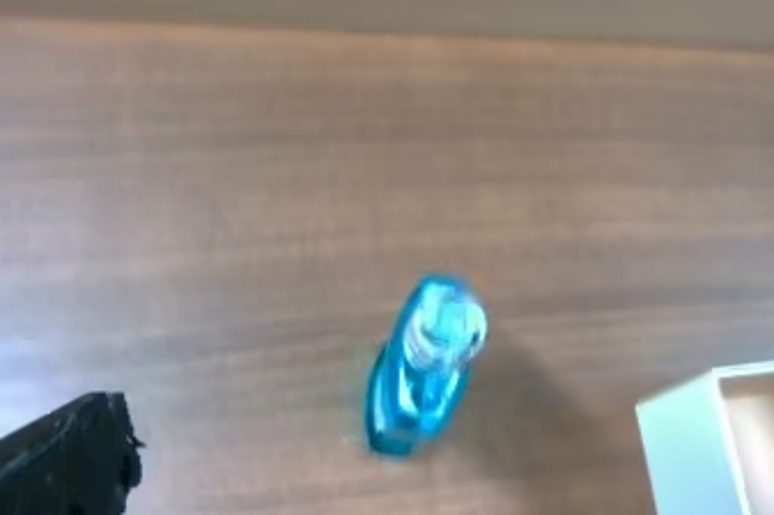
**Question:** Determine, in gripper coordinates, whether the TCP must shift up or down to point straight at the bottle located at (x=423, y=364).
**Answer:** Down

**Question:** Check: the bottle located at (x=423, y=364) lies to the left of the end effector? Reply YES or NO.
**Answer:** YES

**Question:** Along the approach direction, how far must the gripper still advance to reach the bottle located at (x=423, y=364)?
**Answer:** Approximately 17.9 centimeters

